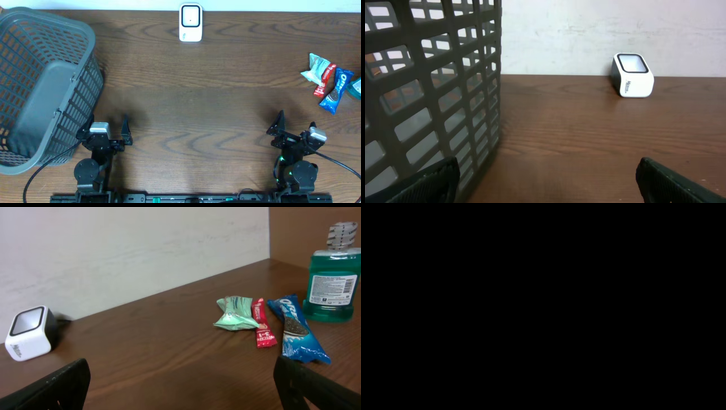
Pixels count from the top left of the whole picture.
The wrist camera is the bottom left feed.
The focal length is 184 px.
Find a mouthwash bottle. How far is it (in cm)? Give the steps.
Location: (332, 274)
Edges: (326, 321), (343, 222)
Span in the image = sqrt((343 - 326)**2 + (321 - 222)**2) = 100 px
Actual span ~ 17.4 cm
Depth = focal length * actual span / span in the image = 184 * 17.4 / 100 = 32.0 cm
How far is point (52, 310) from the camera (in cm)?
55.7
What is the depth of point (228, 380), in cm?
28.3
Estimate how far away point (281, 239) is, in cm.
62.1
